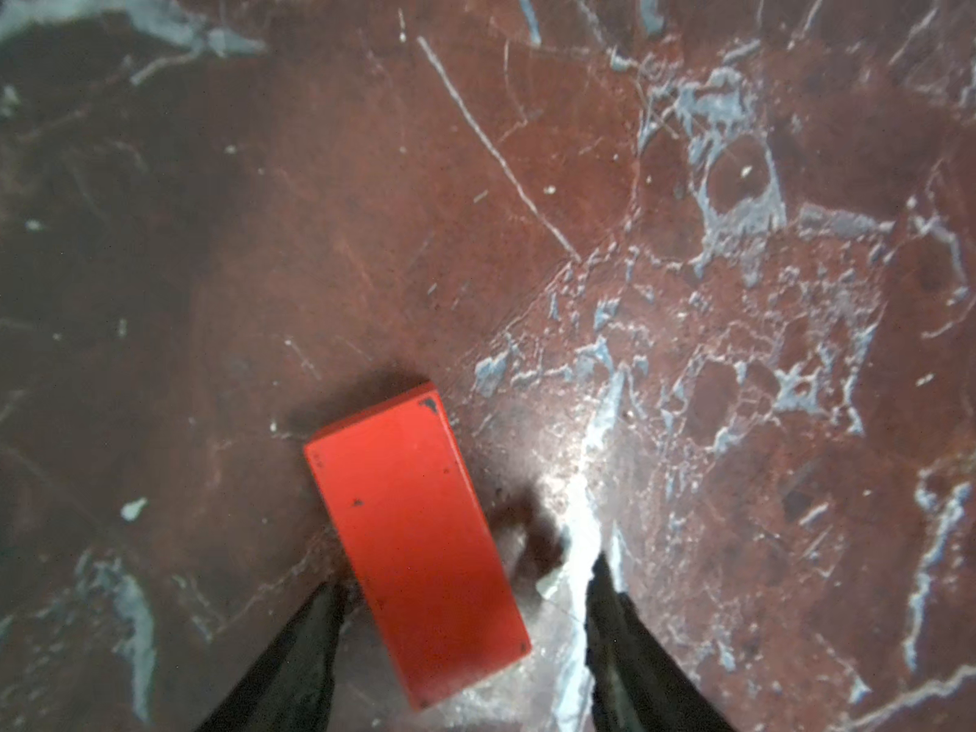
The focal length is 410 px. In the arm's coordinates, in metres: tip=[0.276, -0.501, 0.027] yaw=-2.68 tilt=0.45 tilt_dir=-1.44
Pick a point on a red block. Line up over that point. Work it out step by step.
Red block: pixel (416, 546)
Spot straight below the gripper: (462, 595)
Error right in the picture ≈ -0.010 m
Error up in the picture ≈ 0.015 m
Picture right, in the arm's axes = (cos(yaw), sin(yaw)) = (cos(-2.68), sin(-2.68)) = (-0.895, -0.445)
Picture up, in the arm's axes = (-sin(yaw), cos(yaw)) = (0.445, -0.895)
Move = error right * picture right + error up * picture up = -0.010 * (-0.895, -0.445) + 0.015 * (0.445, -0.895) = (0.016, -0.009) m
New position = tip + move = (0.276, -0.501) + (0.016, -0.009) = (0.292, -0.510) m
Length of the move = sqrt(0.016^2 + (-0.009)^2) = 0.018 m
Lined up already (within 0.02 m)? 0.018 < 0.02, so yes
